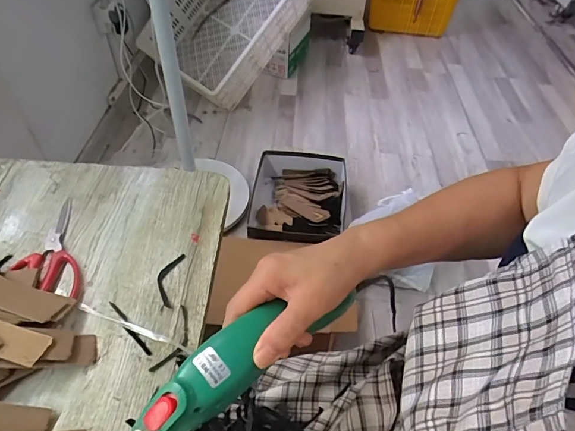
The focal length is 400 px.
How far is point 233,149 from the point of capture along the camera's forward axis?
5.169 feet

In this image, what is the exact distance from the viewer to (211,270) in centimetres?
53.0

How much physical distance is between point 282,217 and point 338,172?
0.254 m

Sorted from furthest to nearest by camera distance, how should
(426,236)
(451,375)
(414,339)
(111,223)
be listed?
(111,223) → (426,236) → (414,339) → (451,375)

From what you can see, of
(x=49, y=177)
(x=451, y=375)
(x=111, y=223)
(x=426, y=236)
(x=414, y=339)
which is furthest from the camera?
(x=49, y=177)

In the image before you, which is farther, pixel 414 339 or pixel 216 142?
pixel 216 142

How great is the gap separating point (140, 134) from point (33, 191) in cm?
103.1

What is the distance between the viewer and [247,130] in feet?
5.432

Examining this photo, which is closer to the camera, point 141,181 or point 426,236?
point 426,236

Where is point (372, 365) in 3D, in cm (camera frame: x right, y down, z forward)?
(9.9, 17.2, 47.2)

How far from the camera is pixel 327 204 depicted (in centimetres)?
127.0

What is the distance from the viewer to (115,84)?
5.344 ft

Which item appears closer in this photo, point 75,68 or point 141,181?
point 141,181

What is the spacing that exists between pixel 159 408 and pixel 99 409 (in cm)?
19.5

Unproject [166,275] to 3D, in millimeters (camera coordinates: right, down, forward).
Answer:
(-153, 76, 521)

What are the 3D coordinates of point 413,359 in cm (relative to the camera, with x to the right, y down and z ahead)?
(9.0, 10.3, 29.2)

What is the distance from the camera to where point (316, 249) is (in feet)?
1.089

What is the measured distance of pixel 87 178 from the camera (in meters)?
0.630

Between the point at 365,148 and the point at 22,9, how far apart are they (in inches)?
51.26

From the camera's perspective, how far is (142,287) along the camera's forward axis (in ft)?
1.673

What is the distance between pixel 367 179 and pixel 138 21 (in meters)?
1.032

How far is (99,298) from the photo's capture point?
49.9cm

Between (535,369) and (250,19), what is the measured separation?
6.067 feet
